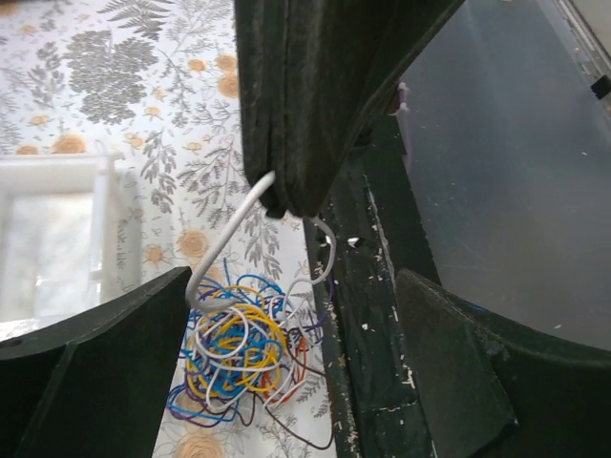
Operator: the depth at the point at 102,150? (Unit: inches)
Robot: Close to 15.6 in.
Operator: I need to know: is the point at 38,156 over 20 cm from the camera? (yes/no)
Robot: Yes
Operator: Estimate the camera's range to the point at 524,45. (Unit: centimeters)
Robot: Around 63.6 cm.
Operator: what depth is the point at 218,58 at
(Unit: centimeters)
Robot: Approximately 48.7 cm.
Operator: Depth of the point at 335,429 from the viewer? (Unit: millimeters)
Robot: About 326 mm.
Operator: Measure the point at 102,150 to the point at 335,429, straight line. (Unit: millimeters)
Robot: It's about 363 mm.
